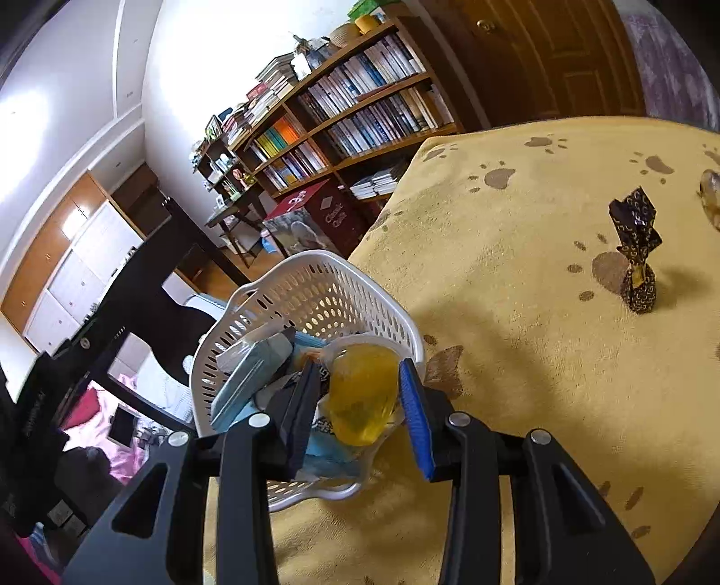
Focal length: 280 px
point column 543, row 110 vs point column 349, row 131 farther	point column 349, row 131
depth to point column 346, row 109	114.5 cm
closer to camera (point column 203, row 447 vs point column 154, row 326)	point column 203, row 447
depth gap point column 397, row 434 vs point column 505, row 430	3.2 cm
